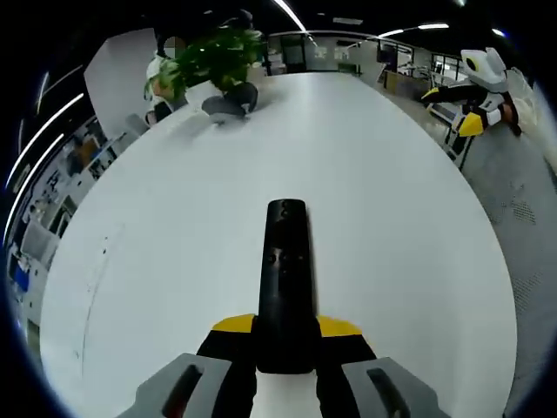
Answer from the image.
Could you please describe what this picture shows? A wide-angle indoor view shows a gripper with yellow fingertips on either side of a long black object that looks like a remote control, with a leafy green plant and another yellow-tipped gripper farther away.
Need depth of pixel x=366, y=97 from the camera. That's 0.474 meters.
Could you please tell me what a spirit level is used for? A spirit level is used to check whether a surface is perfectly horizontal or vertical.
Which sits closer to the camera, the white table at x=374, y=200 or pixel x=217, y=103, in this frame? The white table at x=374, y=200, I think.
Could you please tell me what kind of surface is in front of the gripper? It is a smooth white tabletop in an indoor room.
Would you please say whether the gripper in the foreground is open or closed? The gripper is partly open, with its two fingers held apart.
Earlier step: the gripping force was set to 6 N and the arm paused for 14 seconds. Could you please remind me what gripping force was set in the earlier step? The gripping force was set to 6 N.
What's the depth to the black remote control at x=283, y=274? 0.120 meters, roughly.
